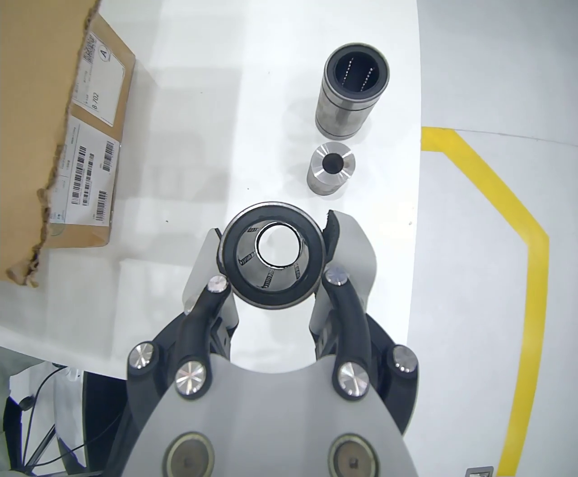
Question: What depth would a depth sensor at the camera report for the cylinder at (356,72)?
[a] 27 centimeters
[b] 18 centimeters
Answer: b

Question: Does the cylinder at (356,72) fit in 2 centimeters of space side to side?
[a] Yes
[b] No
Answer: b

